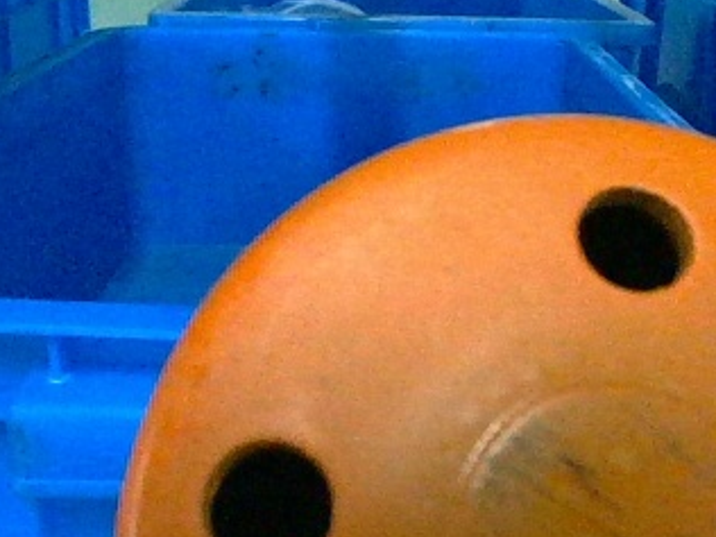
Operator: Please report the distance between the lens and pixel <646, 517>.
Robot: About 7 cm.
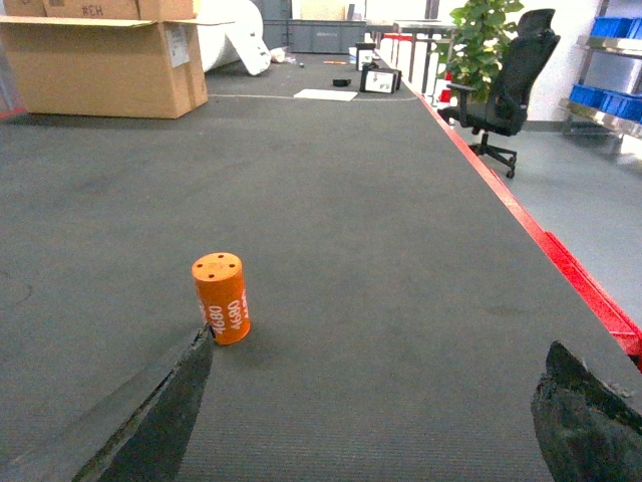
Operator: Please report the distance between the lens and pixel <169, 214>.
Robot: About 64 cm.
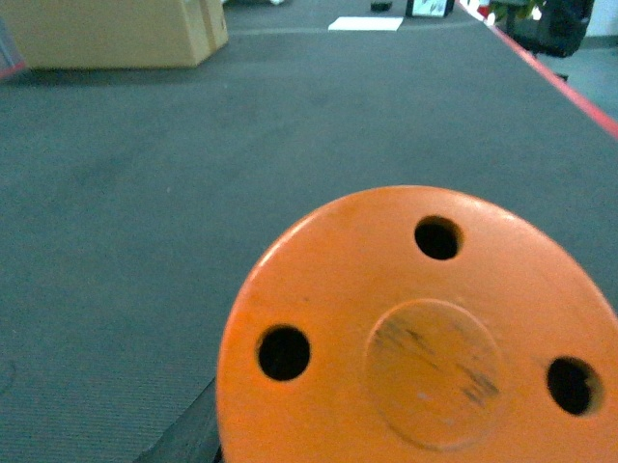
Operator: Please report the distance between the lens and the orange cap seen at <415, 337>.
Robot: About 7 cm.
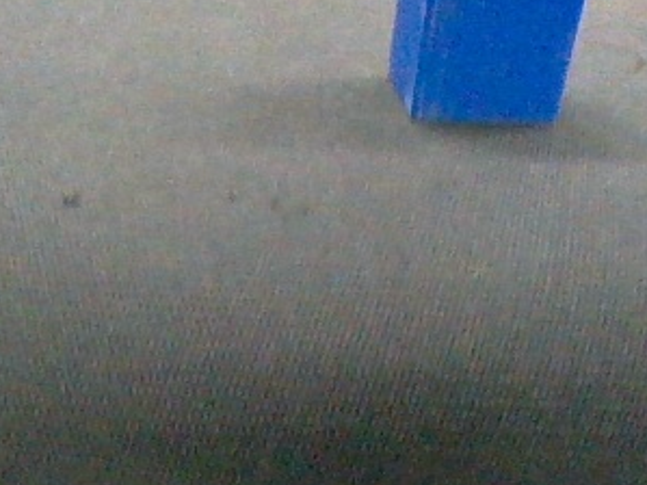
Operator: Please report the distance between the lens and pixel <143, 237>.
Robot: About 20 cm.
